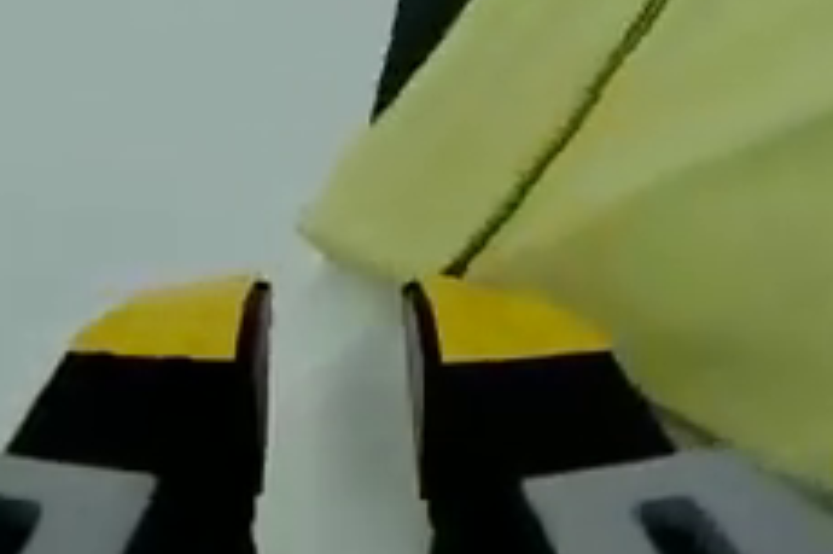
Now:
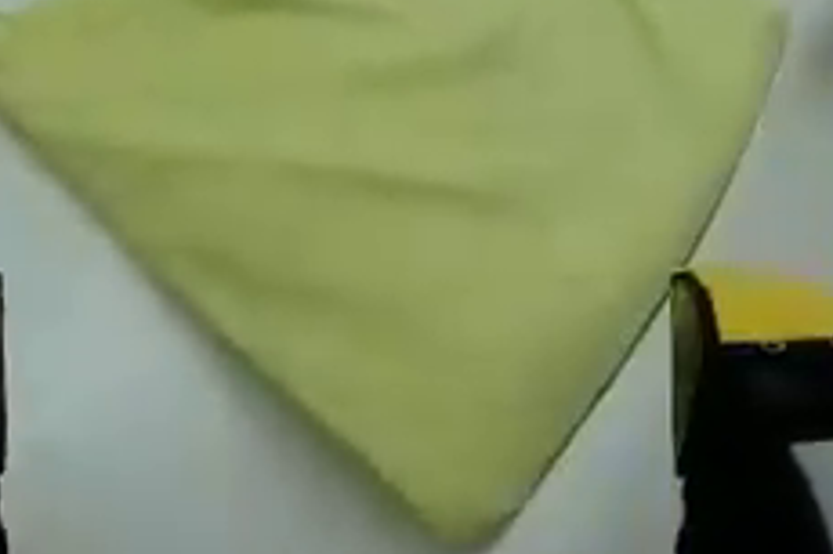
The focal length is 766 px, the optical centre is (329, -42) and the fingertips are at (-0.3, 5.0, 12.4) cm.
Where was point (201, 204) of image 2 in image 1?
[660, 267]
